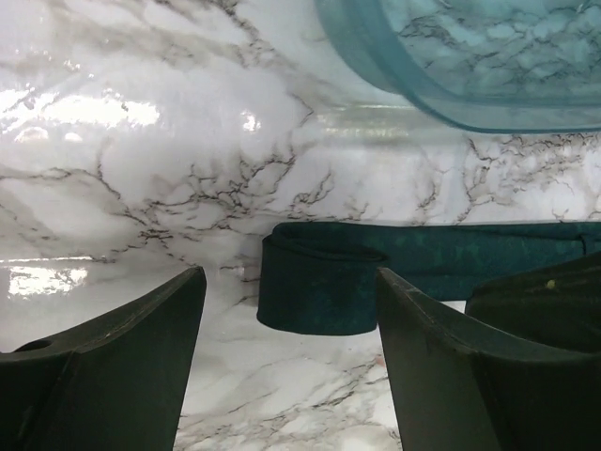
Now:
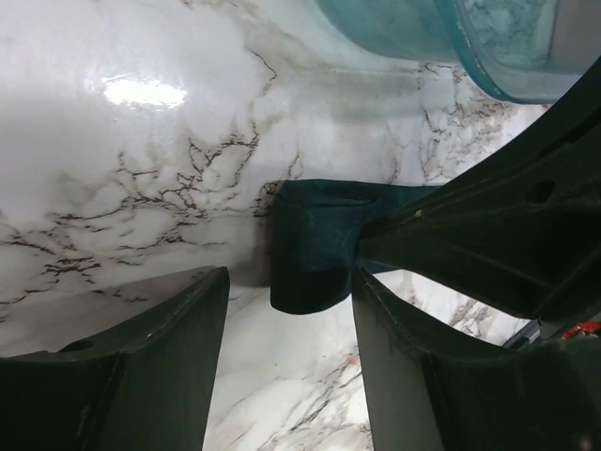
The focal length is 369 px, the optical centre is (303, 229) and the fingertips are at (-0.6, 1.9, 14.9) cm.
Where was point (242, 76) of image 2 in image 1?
[284, 113]
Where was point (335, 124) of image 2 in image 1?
[367, 149]
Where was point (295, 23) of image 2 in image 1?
[330, 74]
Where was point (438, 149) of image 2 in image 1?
[487, 176]
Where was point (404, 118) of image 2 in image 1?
[444, 146]
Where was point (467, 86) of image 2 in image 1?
[526, 118]
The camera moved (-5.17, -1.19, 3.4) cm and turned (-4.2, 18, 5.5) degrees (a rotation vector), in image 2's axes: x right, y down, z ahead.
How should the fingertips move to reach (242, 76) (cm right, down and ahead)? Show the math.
In image 1: (284, 113)
Lens distortion: small
Without the rotation = (284, 113) rotated by (4.2, -18, -5.5) degrees = (145, 81)
Parallax in x = 145 - 242 = -97 px
Pixels from centre = 145 - 303 = -158 px
Depth = (focal length × move right - pixels from centre × move ahead) / parallax = (369 × (-5.17) - (-158) × 3.4) / (-97) = (-1907.73 - (-537.2)) / (-97) = -1370.53 / (-97) = 14.1 cm
Right of the camera = (x - centre x) × depth / focal length = (242 - 303) × 14.1 / 369 = -2.3 cm
Down from the camera = (y - centre y) × depth / focal length = (76 - 229) × 14.1 / 369 = -5.8 cm
From the fingertips = (right, down, depth) - fingertips = (-2.3, -5.8, 14.1) - (-0.6, 1.9, 14.9) = (-1.7, -7.7, -0.8) cm
Would the fingertips close on that exact spot? no
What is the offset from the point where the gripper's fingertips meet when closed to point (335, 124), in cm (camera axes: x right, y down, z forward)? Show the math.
In image 1: (367, 149)
Lens distortion: small
Without the rotation = (367, 149) rotated by (4.2, -18, -5.5) degrees = (241, 120)
Parallax in x = 241 - 335 = -94 px
Pixels from centre = 241 - 303 = -62 px
Depth = (focal length × move right - pixels from centre × move ahead) / parallax = (369 × (-5.17) - (-62) × 3.4) / (-94) = (-1907.73 - (-210.8)) / (-94) = -1696.93 / (-94) = 18.1 cm
Right of the camera = (x - centre x) × depth / focal length = (335 - 303) × 18.1 / 369 = 1.6 cm
Down from the camera = (y - centre y) × depth / focal length = (124 - 229) × 18.1 / 369 = -5.2 cm
From the fingertips = (right, down, depth) - fingertips = (1.6, -5.2, 18.1) - (-0.6, 1.9, 14.9) = (2.2, -7.1, 3.2) cm
Would the fingertips close on that exact spot? no
